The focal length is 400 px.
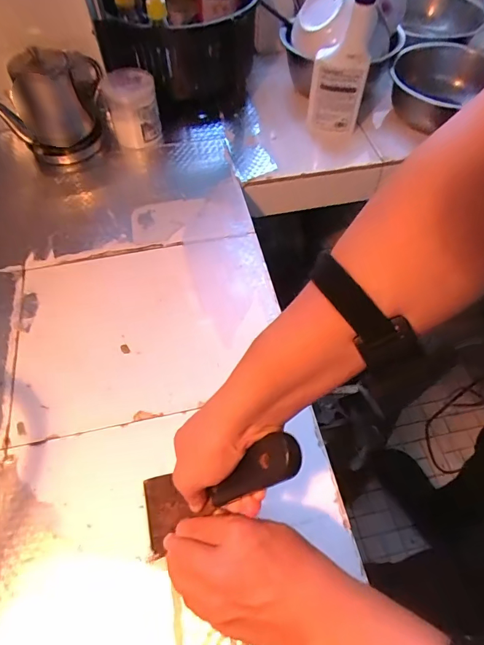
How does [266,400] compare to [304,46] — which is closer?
[266,400]

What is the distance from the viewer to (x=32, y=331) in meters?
0.499

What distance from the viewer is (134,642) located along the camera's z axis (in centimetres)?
34.0

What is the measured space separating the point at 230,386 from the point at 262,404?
28 millimetres

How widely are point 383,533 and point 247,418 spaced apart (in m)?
0.955

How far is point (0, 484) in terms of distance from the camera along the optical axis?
15.91 inches

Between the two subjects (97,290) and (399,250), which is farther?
(97,290)

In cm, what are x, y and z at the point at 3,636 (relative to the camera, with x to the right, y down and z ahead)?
(-20.4, 26.8, 34.2)

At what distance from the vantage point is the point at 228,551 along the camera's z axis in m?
0.289

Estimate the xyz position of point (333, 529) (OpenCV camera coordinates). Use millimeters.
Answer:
(86, 196, 380)

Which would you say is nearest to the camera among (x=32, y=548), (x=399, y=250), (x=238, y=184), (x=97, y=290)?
(x=399, y=250)

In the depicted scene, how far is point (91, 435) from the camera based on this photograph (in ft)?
1.418

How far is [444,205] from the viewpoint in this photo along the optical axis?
22.3cm

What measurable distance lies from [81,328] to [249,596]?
35.6cm

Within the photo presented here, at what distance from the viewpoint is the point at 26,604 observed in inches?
13.98

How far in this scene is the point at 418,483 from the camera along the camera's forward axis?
1.068 meters

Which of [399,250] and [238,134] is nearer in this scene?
[399,250]

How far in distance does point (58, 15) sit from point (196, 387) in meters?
0.579

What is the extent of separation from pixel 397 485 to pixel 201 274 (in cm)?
86.7

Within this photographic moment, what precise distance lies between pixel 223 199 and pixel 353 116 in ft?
0.950

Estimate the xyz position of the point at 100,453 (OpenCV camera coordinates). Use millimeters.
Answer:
(-149, 138, 422)

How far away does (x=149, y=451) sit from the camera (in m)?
0.422

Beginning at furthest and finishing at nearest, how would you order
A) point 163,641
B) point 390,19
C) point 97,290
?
point 390,19
point 97,290
point 163,641
